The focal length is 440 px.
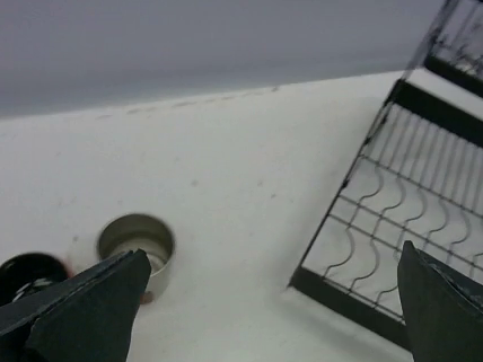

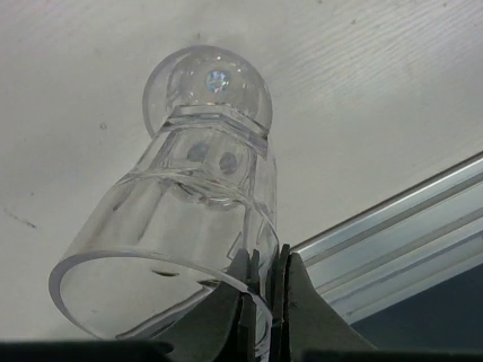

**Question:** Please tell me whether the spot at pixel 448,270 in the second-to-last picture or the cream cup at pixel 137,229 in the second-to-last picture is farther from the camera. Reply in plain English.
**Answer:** the cream cup at pixel 137,229 in the second-to-last picture

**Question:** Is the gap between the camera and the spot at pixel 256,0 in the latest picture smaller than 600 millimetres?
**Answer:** Yep.

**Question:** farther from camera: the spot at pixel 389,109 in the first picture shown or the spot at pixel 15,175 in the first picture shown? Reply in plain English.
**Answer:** The spot at pixel 389,109 in the first picture shown is the farther one.

